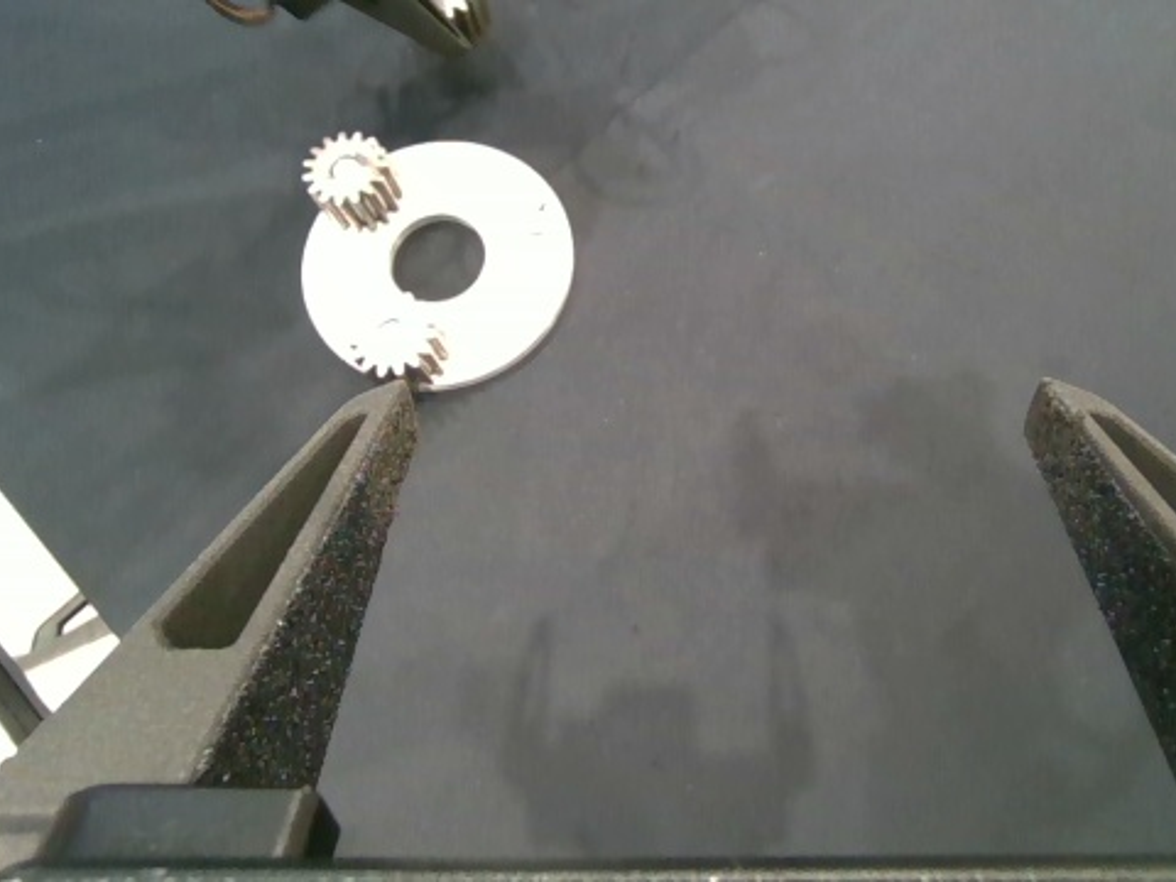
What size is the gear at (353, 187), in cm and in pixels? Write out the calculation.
True size ≈ 4.6 cm
Opposite edges: (333, 138), (369, 227)
Size in the image = √((369 − 333)² + (227 − 138)²) = 96 px
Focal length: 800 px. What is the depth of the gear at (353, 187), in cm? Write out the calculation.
Distance = focal length × true size / size in the image = 800 × 4.6 / 96 = 38.3 cm
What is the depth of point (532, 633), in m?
0.361
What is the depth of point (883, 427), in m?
0.383
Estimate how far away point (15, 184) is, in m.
0.433
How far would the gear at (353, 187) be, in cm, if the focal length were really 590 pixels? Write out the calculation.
Distance = focal length × true size / size in the image = 590 × 4.6 / 96 = 28.3 cm
